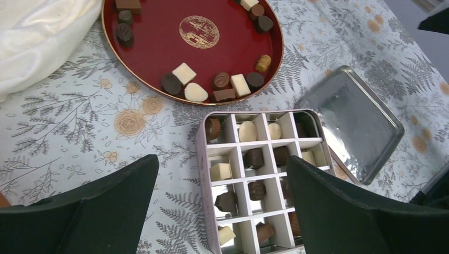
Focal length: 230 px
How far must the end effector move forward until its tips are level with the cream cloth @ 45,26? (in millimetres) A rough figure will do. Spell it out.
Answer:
two hundred five millimetres
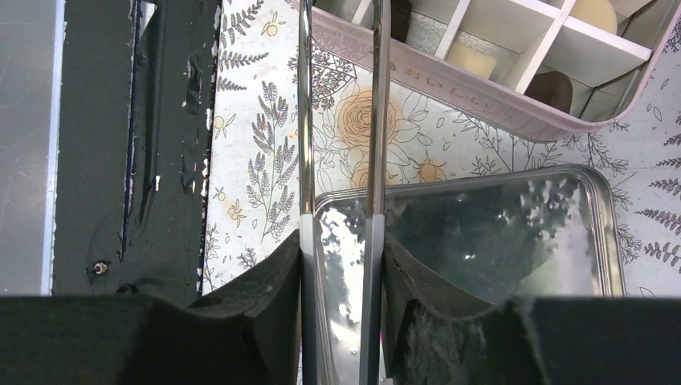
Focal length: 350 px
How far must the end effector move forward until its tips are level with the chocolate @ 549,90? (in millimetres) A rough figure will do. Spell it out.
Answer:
eighty-three millimetres
